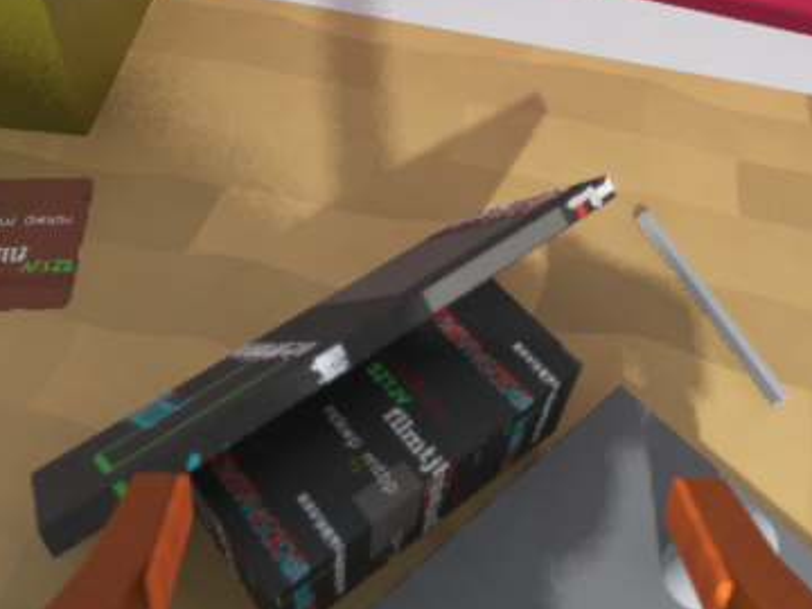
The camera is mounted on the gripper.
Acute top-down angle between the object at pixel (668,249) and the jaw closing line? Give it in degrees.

69 deg

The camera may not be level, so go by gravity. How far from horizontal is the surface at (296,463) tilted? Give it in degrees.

0 deg

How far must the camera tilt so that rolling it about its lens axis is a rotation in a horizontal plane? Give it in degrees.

35 deg

